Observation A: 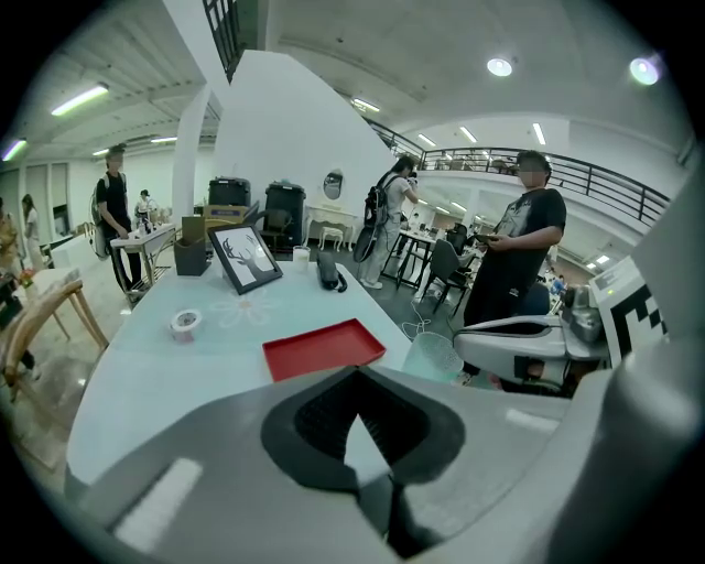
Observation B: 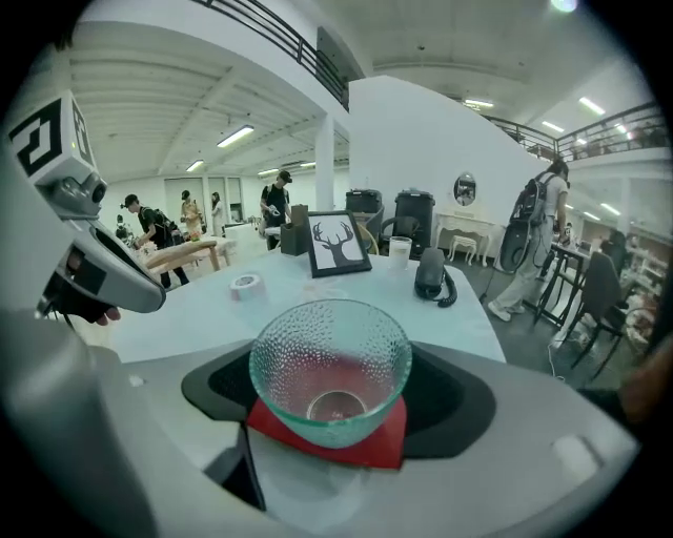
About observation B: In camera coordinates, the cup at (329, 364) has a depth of 9.7 centimetres.
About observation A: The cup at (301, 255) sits 50.6 centimetres from the camera.
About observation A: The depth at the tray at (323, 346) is 29.0 centimetres.
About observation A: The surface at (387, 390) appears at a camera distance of 7.5 centimetres.
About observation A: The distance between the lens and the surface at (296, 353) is 26.3 centimetres.
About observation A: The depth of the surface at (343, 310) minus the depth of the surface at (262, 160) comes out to -169.6 centimetres.
